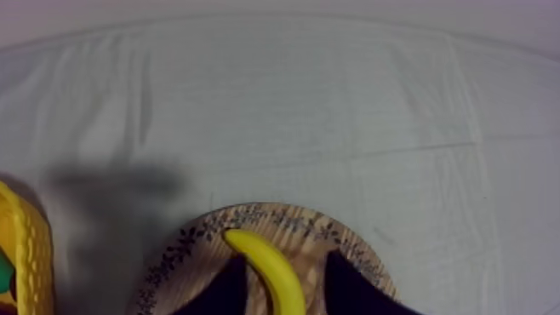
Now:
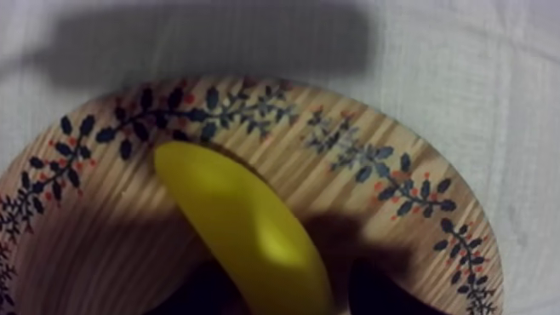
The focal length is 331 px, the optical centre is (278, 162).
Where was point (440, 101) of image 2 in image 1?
[337, 188]
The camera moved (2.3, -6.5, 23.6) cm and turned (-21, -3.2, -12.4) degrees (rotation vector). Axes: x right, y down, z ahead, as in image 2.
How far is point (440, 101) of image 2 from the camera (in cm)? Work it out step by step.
In image 1: (337, 188)
Lens distortion: too large to triangulate
Depth by eye ~ 13.9 cm
